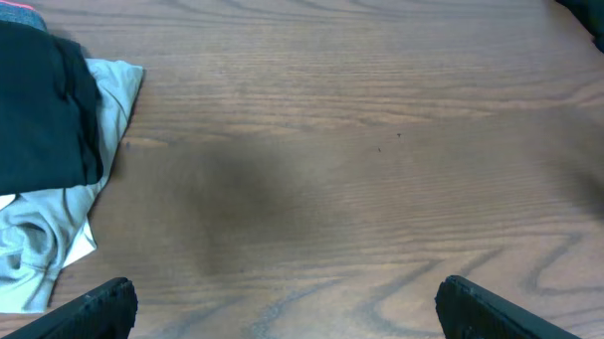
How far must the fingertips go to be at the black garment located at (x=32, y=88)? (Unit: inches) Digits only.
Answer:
12.2
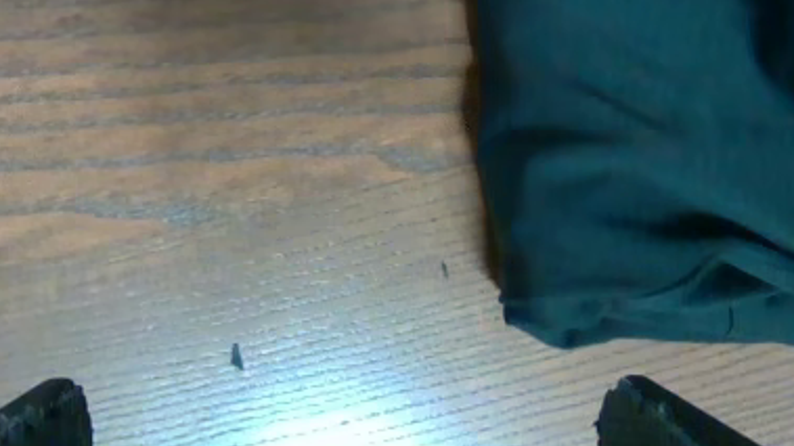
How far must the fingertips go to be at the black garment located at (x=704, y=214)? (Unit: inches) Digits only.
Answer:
8.1
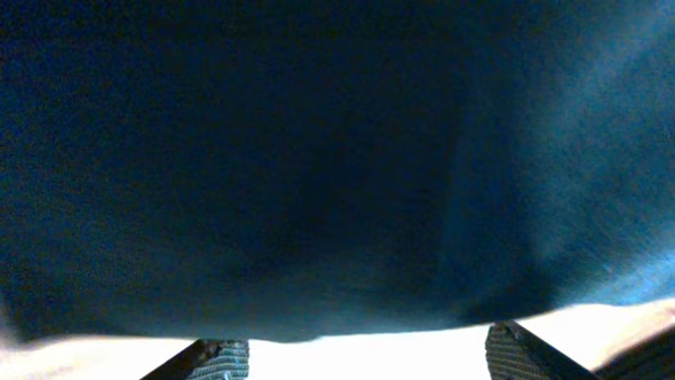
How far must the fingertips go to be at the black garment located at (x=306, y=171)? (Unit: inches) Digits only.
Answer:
1.8
